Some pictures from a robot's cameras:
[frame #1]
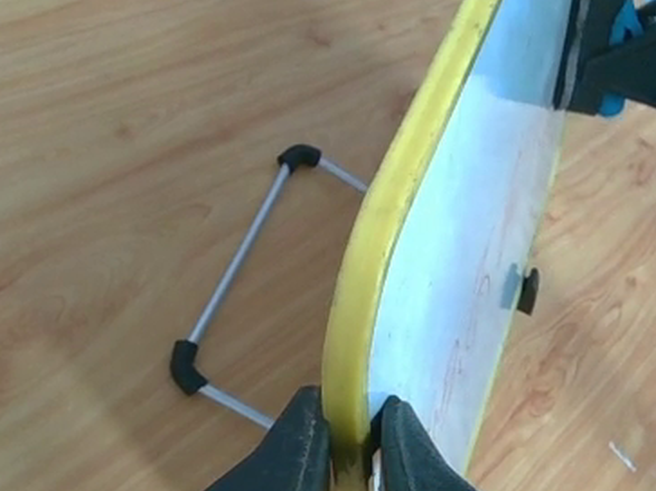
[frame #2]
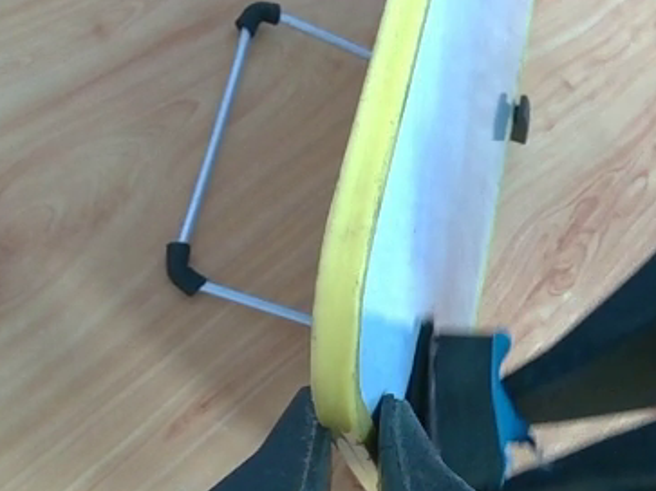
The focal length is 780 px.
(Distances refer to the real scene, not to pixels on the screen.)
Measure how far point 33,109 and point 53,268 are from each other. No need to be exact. It comes to 3 inches.
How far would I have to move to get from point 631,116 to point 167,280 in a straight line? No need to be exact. They're about 14 inches apart.
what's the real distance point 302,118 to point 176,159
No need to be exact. Straight line: 3 inches.
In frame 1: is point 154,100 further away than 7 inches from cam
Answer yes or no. Yes
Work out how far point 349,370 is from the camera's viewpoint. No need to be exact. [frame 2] I'd estimate 4 inches.
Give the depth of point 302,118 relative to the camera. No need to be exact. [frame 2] Roughly 16 inches from the viewpoint.
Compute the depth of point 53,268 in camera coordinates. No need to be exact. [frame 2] Roughly 13 inches.
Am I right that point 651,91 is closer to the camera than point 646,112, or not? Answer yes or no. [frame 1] Yes
